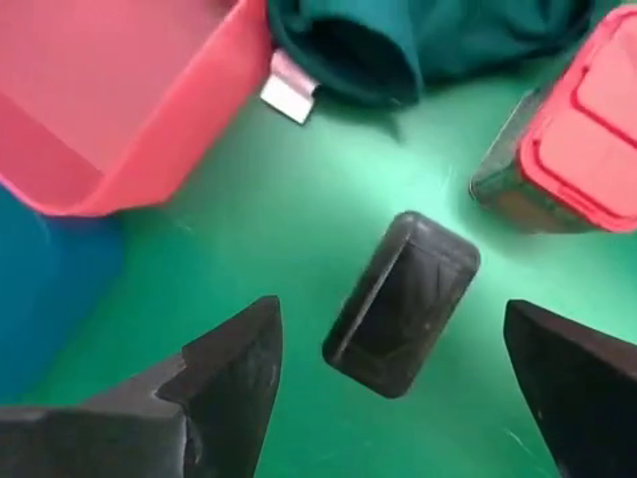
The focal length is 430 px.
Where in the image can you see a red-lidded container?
(617, 113)

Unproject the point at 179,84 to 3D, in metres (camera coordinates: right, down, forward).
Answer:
(-0.051, -0.057, 0.163)

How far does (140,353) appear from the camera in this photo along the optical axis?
23.9cm

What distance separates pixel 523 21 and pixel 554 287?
12.6 centimetres

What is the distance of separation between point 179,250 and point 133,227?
0.092ft

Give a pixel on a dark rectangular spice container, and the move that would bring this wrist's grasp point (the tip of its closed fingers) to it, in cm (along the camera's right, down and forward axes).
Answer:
[401, 304], offset (0.6, 0.2, 2.8)

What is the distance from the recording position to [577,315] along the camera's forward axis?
8.14 inches

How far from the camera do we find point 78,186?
0.209 meters

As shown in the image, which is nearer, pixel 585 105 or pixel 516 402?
pixel 585 105

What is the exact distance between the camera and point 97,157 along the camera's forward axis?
238mm

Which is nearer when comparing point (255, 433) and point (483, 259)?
point (255, 433)

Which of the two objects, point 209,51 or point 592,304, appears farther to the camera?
point 592,304

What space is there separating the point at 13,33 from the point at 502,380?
0.317 m

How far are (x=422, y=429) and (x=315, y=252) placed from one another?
10.7 centimetres

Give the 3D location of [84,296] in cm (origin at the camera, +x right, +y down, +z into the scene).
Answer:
(-11.3, 2.8, 21.8)

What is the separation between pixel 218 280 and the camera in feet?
0.762

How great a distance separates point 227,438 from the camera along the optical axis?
0.074m

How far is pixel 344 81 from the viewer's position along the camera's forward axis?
0.188 metres

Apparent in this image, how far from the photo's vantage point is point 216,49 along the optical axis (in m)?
0.167
